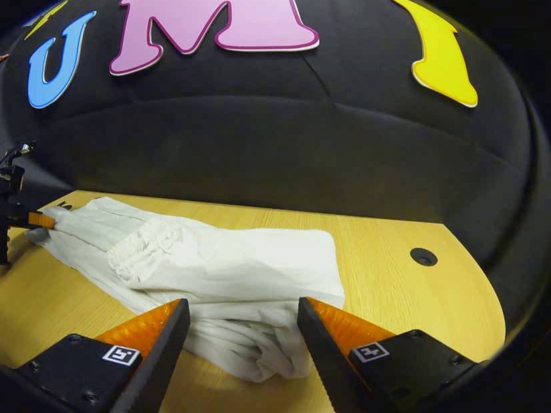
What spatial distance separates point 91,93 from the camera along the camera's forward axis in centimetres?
26.6

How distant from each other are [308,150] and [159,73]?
0.300 meters

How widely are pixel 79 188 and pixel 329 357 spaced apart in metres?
0.764

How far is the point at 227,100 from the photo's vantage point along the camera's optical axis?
296mm

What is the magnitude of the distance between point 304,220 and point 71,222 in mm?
502

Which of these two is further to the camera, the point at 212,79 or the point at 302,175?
the point at 302,175

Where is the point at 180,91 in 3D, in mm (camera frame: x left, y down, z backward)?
(147, -221, -285)

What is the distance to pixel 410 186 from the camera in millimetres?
349

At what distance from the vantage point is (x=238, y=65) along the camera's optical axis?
25.7 centimetres

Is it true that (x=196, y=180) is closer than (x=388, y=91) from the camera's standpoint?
No

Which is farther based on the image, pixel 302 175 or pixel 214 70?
pixel 302 175

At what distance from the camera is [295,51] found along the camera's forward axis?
240 millimetres

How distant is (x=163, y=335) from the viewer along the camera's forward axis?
3.25 inches

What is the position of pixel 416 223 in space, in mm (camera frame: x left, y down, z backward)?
(-309, 39, -389)

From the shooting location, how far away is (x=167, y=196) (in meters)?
0.446

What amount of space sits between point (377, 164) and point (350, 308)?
260 mm

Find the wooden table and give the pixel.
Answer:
[408,298]

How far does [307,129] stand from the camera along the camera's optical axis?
0.318m
